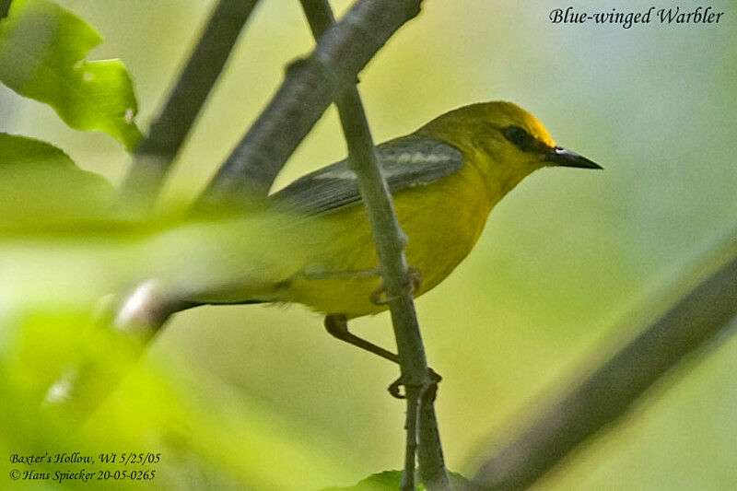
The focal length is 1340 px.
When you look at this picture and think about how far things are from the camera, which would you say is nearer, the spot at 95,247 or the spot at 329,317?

spot at 95,247

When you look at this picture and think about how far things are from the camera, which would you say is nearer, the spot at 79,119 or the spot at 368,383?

spot at 79,119

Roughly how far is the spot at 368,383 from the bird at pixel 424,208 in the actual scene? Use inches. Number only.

1.8

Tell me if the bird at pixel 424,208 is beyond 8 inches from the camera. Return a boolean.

True

